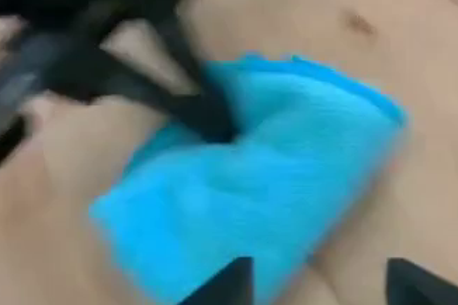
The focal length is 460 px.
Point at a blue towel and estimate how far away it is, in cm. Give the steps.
Pixel: (211, 203)
Edges: (147, 294), (335, 72)
Size in pixels = sqrt((335 - 147)**2 + (294 - 72)**2) = 291 px
True size ~ 11.8 cm
Distance from the camera = focal length * true size / size in pixels = 460 * 11.8 / 291 = 18.7 cm
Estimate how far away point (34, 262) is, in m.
0.227
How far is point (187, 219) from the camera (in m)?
0.183
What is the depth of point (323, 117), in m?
0.179
